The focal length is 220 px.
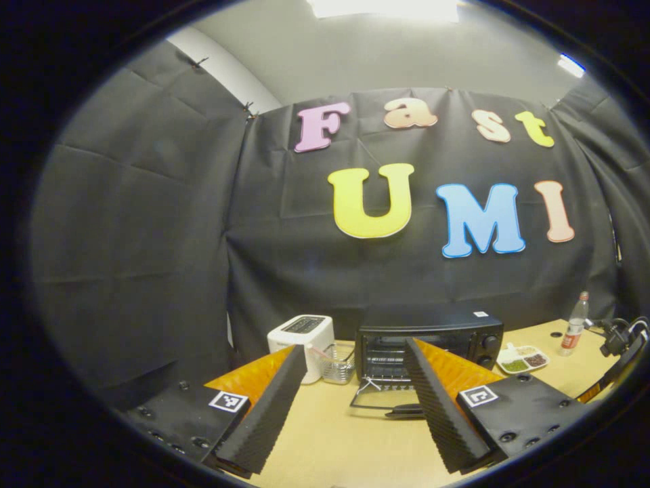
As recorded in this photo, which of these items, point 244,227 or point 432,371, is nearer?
point 432,371

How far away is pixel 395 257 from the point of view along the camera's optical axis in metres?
0.766

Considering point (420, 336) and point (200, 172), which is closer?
point (420, 336)

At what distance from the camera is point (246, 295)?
0.911 metres

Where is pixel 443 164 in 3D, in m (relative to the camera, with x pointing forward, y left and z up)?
(0.747, -0.479, 0.382)

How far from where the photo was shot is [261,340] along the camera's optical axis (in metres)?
0.896

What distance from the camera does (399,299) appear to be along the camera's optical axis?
0.742 meters

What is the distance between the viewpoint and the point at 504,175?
645 millimetres

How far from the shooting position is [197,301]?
2.346 feet

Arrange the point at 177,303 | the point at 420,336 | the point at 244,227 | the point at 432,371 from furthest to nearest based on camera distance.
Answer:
1. the point at 244,227
2. the point at 177,303
3. the point at 420,336
4. the point at 432,371

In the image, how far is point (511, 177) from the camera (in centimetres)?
63.0

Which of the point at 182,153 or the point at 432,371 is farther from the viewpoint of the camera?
the point at 182,153

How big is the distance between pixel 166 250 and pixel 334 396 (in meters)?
0.753

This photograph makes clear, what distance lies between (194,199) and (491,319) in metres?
1.110

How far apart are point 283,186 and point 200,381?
1050mm

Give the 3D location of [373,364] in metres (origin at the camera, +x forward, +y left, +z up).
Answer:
(0.479, -0.119, -0.362)

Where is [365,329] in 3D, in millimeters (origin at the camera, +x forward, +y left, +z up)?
(466, -91, -226)

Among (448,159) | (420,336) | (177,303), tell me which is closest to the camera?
(420,336)

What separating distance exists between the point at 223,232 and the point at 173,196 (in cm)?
31.3

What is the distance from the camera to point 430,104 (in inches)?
31.41

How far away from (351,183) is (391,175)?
168 mm

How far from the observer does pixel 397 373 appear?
0.432 meters

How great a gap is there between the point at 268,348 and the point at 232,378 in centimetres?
95.1
